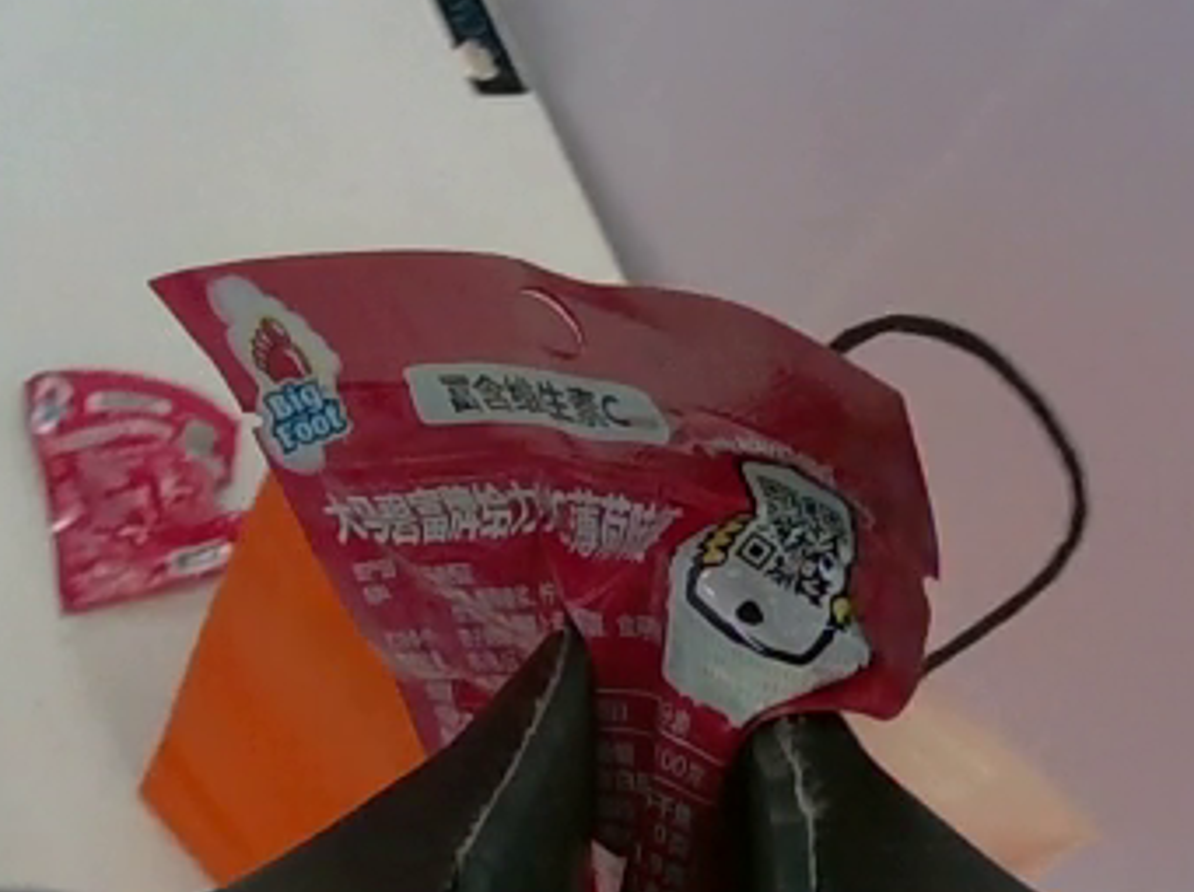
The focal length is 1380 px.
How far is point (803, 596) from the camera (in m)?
0.123
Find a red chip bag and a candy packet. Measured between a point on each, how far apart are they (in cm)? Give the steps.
Red chip bag: pixel (509, 446), depth: about 13.2 cm
Candy packet: pixel (138, 452), depth: about 55.8 cm
Difference in the image plane: about 22.3 cm
Depth difference = 55.8 - 13.2 = 42.6 cm
Straight-line distance = sqrt(difference in the image plane^2 + depth difference^2) = sqrt(22.3^2 + 42.6^2) = 48.1 cm
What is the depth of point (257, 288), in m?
0.143
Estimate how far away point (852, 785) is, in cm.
9.9
